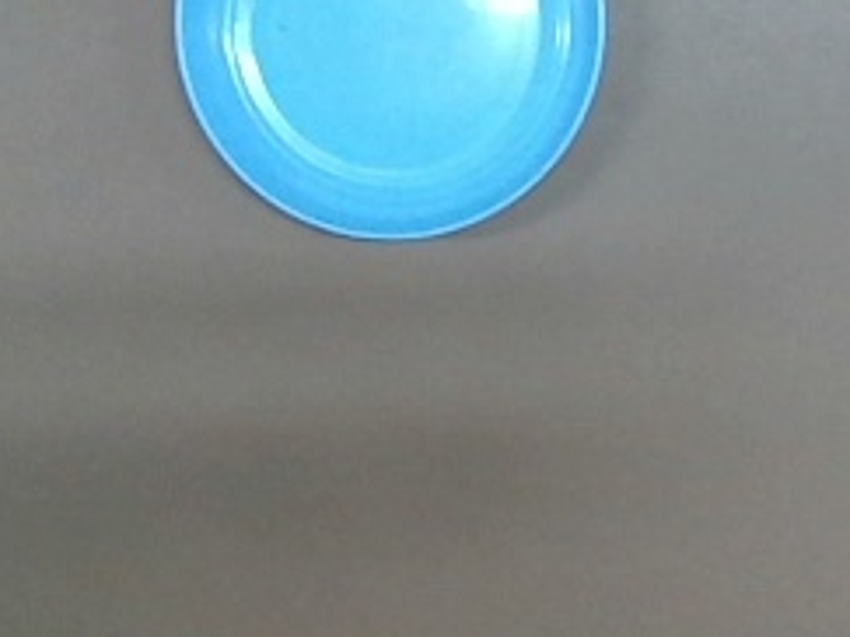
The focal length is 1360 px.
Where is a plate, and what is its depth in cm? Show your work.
Position in the image: (386, 15)
Endpoints: (176, 22), (603, 22)
Span in pixels = 603 - 176 = 427 px
Physical span ≈ 19.7 cm
Distance = focal length * physical span / span in pixels = 1360 * 19.7 / 427 = 62.7 cm
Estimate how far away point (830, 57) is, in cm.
63.8
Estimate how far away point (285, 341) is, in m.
0.65
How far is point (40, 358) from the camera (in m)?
0.66
